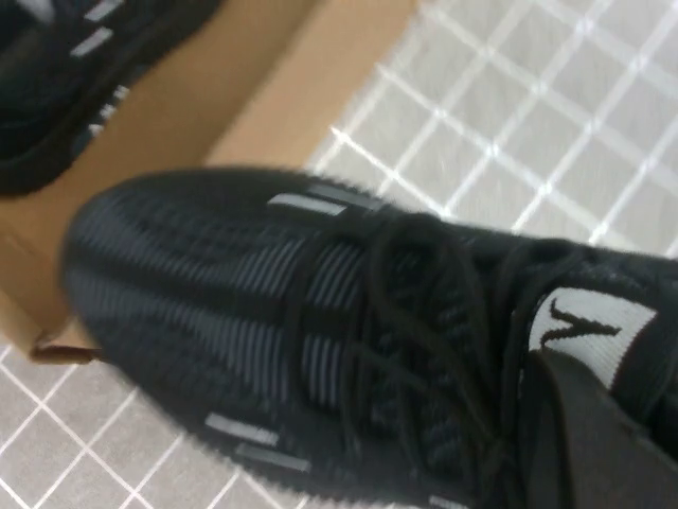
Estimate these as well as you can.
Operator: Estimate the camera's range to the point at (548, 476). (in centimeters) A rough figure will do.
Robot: 7 centimeters.
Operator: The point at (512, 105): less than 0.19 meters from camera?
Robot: No.
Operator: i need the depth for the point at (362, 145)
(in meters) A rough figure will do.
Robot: 0.38 meters.
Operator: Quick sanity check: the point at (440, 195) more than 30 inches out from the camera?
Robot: No.
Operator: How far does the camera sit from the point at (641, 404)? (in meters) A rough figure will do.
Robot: 0.09 meters.
